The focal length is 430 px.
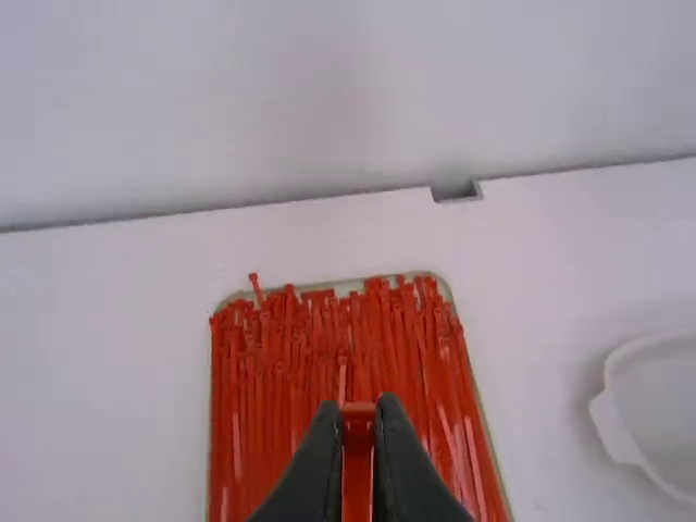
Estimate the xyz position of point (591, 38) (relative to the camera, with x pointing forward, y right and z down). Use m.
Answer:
(0.440, 0.244, -0.237)

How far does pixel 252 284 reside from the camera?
1.536ft

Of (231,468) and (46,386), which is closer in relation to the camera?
(231,468)

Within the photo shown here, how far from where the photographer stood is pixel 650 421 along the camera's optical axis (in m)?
0.41

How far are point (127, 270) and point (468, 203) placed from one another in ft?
1.39

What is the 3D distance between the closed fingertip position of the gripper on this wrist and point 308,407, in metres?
0.33

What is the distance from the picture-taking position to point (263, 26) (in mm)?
382

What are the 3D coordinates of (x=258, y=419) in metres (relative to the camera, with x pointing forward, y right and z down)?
(0.398, -0.093, 0.145)

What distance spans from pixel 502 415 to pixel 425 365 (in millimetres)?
88

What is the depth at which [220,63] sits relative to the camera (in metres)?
0.41

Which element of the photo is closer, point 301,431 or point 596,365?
point 301,431

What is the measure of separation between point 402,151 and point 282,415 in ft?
1.11

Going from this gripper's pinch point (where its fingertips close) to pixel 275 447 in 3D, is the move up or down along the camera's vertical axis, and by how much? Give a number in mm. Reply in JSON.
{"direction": "down", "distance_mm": 133}

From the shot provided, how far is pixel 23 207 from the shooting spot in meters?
0.52

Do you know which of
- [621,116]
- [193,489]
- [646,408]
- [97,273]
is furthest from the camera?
[621,116]

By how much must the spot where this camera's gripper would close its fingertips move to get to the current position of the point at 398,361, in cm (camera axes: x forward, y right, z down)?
(33.4, 4.1, 6.3)

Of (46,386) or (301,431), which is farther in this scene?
(46,386)

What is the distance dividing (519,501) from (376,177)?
397mm

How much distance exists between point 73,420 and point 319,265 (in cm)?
29.0

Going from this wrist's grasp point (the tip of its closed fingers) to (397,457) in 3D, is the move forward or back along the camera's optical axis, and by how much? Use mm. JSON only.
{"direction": "back", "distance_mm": 29}

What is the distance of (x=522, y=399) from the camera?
0.42 metres

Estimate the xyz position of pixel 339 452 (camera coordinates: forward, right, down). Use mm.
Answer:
(79, -3, 35)

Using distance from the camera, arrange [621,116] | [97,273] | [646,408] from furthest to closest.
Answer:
[621,116] → [97,273] → [646,408]

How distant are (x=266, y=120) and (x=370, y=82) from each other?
0.12 meters

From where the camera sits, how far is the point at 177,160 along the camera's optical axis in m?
0.49

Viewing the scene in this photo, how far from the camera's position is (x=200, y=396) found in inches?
16.47

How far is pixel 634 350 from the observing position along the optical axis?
1.343 ft
